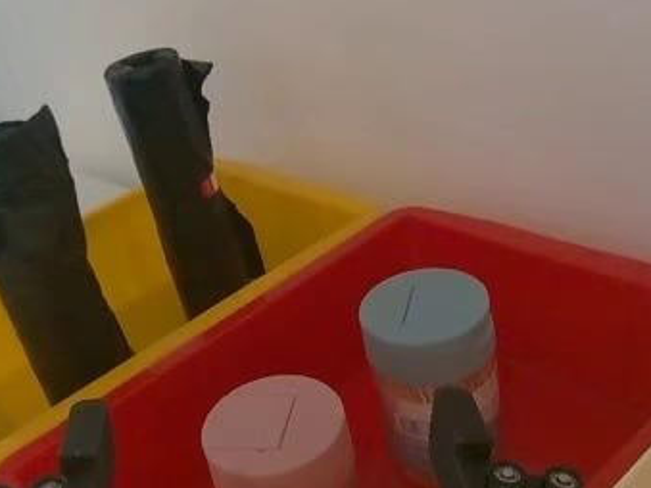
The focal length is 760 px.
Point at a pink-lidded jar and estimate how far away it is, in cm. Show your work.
Pixel: (279, 446)
Edges: (213, 486), (354, 469)
Size in the image = √((354 - 213)² + (486 - 469)²) = 142 px
True size ≈ 4.7 cm
Depth = focal length × true size / size in the image = 760 × 4.7 / 142 = 25.2 cm
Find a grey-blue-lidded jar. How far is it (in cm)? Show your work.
Pixel: (427, 323)
Edges: (379, 385), (495, 364)
Size in the image = √((495 - 379)² + (385 - 364)²) = 118 px
True size ≈ 4.3 cm
Depth = focal length × true size / size in the image = 760 × 4.3 / 118 = 27.7 cm
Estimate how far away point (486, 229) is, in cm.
34.5
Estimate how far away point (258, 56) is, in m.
0.47
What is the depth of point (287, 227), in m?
0.45
